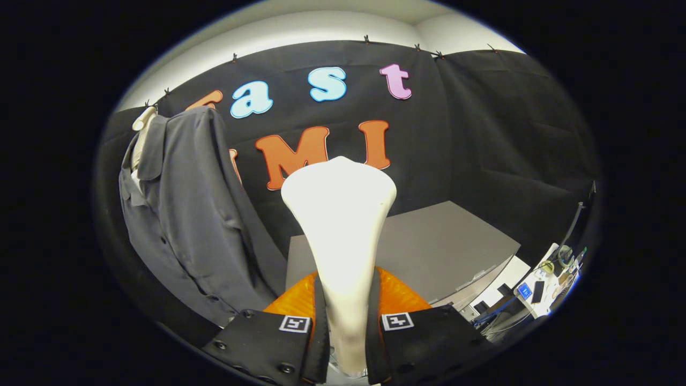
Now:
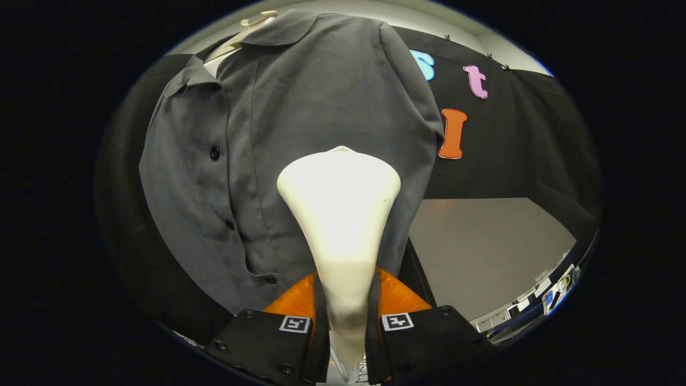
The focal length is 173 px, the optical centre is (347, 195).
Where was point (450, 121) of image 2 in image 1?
[370, 133]
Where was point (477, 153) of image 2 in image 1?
[406, 158]
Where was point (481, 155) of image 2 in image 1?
[411, 159]
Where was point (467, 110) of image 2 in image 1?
[387, 117]
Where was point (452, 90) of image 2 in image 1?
[368, 100]
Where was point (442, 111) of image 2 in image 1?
[359, 126]
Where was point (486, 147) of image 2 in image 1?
[416, 150]
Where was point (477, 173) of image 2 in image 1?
[411, 177]
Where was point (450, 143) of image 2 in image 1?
[374, 155]
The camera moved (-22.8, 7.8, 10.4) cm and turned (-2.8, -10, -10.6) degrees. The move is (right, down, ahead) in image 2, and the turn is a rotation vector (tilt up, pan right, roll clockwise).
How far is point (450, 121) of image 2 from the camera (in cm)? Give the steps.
In image 1: (370, 133)
Lens distortion: too large to triangulate
Estimated depth ≈ 75.7 cm
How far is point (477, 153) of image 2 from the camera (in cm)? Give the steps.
In image 1: (406, 158)
Lens distortion: too large to triangulate
Estimated depth ≈ 83.2 cm
